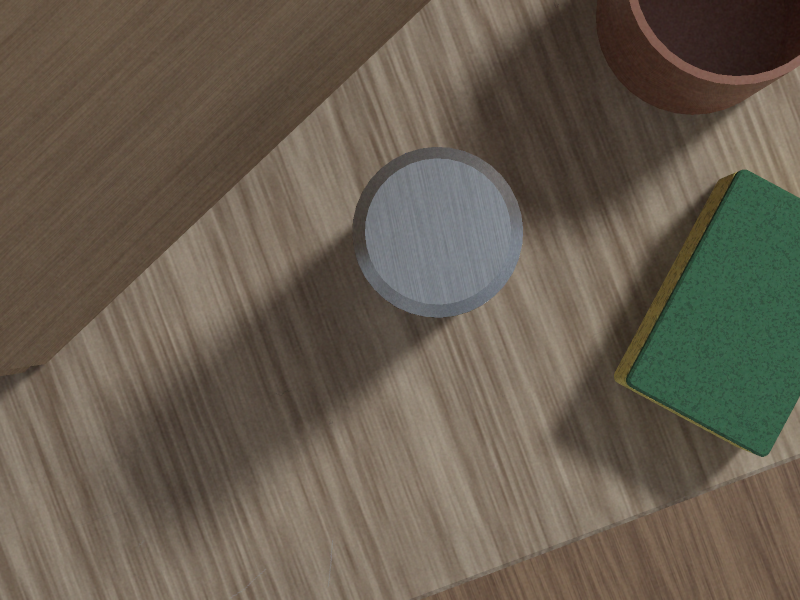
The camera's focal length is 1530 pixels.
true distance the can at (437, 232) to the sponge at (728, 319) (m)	0.148
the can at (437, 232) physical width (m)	0.053
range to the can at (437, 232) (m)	0.470
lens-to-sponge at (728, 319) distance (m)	0.565
